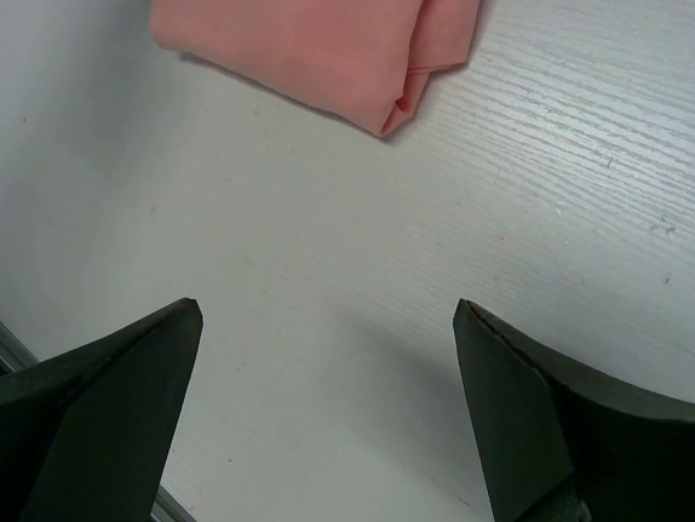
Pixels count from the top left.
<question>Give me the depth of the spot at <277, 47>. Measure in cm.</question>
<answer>It's about 26.8 cm away.</answer>
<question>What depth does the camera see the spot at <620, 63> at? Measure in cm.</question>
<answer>Roughly 21.8 cm.</answer>
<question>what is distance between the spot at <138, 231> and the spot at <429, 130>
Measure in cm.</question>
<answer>I'd say 25.0 cm.</answer>
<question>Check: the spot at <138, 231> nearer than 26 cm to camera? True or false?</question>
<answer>False</answer>
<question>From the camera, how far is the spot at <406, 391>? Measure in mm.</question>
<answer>It's roughly 278 mm from the lens.</answer>
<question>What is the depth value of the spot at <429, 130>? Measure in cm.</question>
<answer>26.4 cm from the camera.</answer>
